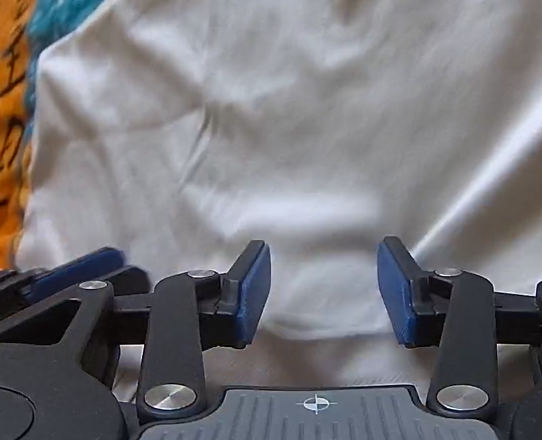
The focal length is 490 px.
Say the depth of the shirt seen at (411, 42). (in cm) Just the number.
16.3
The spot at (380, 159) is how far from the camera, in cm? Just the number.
17.1
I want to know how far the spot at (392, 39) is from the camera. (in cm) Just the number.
16.8
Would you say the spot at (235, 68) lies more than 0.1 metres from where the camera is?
yep
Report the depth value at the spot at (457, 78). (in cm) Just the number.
15.0
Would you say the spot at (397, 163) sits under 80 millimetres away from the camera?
nope
